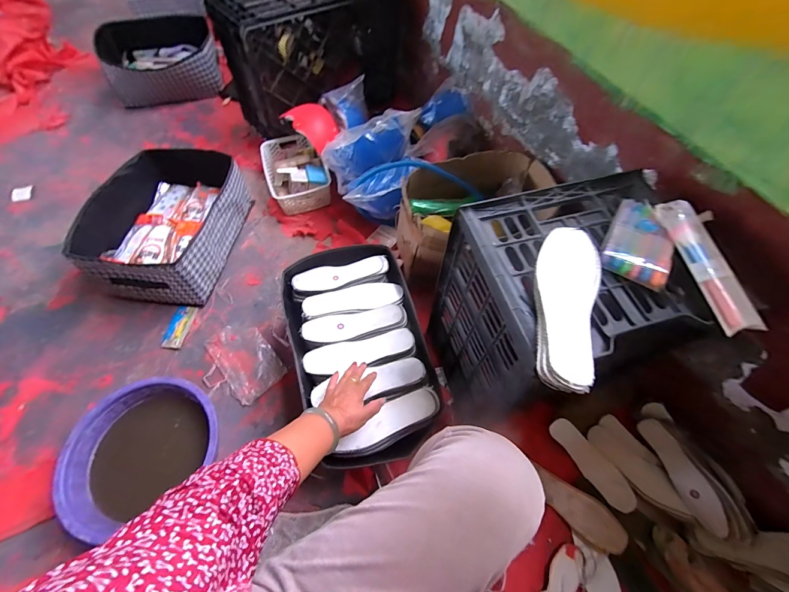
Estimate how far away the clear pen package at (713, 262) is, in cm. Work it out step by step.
Edge pixels: (668, 202), (745, 330)
Real size ~ 20.0 cm
Size in pixels = sqrt((745 - 668)**2 + (330 - 202)**2) = 149 px
Focal length ~ 340 px
Distance from the camera = focal length * real size / size in pixels = 340 * 20.0 / 149 = 45.6 cm
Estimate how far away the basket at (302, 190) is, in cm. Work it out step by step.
Edge pixels: (287, 136), (307, 212)
Real size ~ 26.8 cm
Size in pixels = sqrt((307 - 287)**2 + (212 - 136)**2) = 79 px
Distance from the camera = focal length * real size / size in pixels = 340 * 26.8 / 79 = 115.3 cm
